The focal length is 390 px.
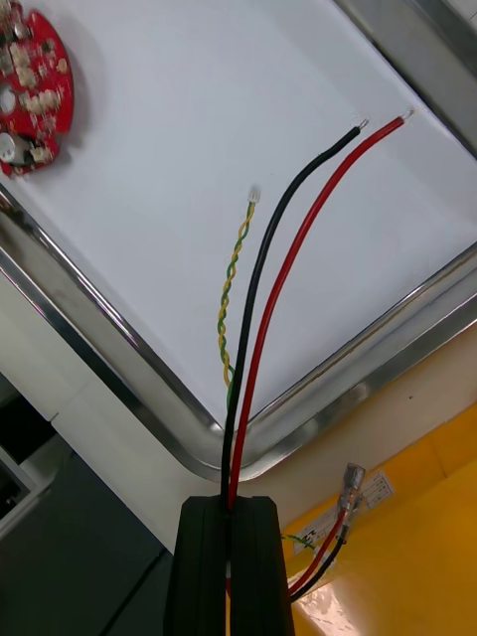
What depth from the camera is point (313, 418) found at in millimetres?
220

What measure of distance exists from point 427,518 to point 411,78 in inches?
10.24

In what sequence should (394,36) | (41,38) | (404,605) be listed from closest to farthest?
(394,36) → (41,38) → (404,605)

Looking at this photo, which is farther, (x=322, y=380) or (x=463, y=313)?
(x=322, y=380)

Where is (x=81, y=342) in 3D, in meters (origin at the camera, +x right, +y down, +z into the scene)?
(-0.090, 0.015, 0.238)

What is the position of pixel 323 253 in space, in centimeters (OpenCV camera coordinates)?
(5.4, -3.7, 22.7)

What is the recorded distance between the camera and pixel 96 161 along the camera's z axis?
0.241 metres

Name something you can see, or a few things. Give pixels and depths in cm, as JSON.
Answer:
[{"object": "tray", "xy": [329, 383], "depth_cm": 23.1}, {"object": "circuit board", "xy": [34, 90], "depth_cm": 22.8}]

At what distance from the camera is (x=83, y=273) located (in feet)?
0.855

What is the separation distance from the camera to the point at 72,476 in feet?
1.680

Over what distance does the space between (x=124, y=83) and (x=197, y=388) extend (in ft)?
0.628

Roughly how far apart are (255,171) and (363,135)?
6.1 cm

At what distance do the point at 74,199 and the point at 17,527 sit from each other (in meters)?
0.468

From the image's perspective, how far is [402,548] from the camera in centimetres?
25.9

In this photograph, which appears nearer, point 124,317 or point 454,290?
point 454,290

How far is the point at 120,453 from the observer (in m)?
0.290

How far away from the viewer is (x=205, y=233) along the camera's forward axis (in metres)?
0.238

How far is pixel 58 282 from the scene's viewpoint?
0.819ft
